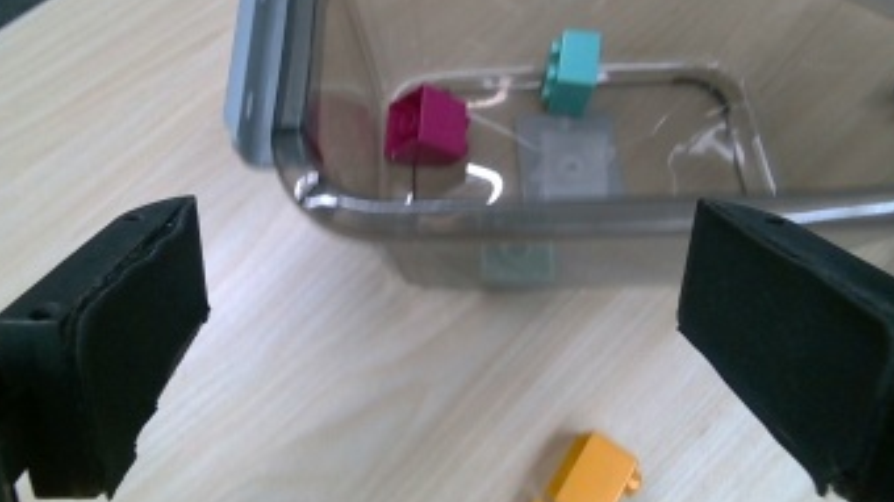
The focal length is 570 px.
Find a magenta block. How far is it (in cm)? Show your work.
Location: (427, 114)
Endpoints: (387, 124), (466, 124)
Size in pixels = 466 - 387 = 79 px
Real size ≈ 4.2 cm
Distance from the camera = focal length * real size / size in pixels = 570 * 4.2 / 79 = 30.3 cm
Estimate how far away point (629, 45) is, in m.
0.32
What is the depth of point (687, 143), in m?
0.30
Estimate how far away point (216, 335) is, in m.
0.28
